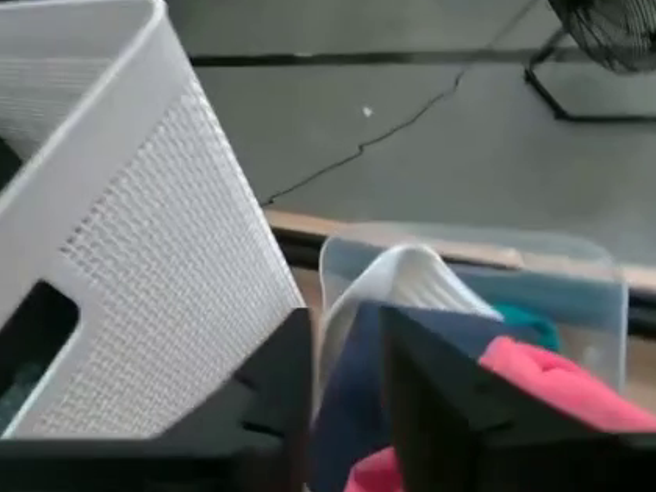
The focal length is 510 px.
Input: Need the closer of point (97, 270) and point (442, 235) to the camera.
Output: point (97, 270)
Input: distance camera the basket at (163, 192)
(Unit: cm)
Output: 18.9
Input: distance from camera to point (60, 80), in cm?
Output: 24.6
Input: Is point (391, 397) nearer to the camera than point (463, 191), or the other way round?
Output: point (391, 397)
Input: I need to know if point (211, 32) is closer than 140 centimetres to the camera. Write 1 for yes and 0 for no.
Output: 0
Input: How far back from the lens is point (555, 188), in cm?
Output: 132.7
